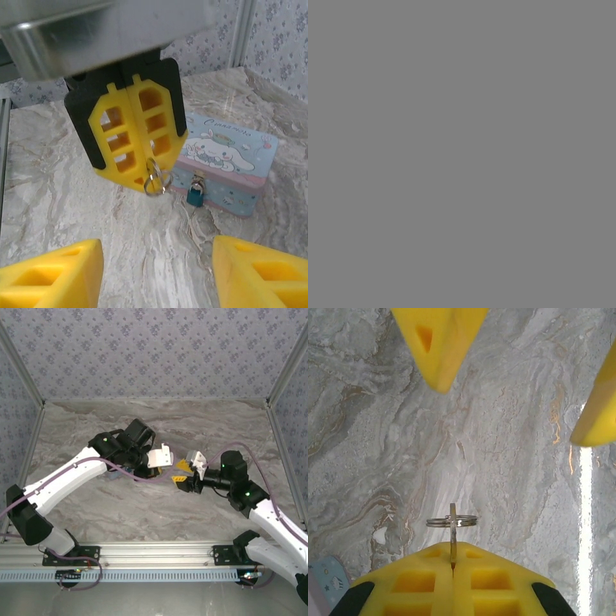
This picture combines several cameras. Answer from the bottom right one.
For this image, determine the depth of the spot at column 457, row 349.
3.1 inches or so.

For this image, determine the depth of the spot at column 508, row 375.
12.8 inches or so.

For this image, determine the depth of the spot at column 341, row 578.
11.5 inches or so.

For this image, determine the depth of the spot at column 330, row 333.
14.1 inches or so.

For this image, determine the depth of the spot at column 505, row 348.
13.0 inches or so.

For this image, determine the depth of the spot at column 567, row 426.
12.2 inches or so.

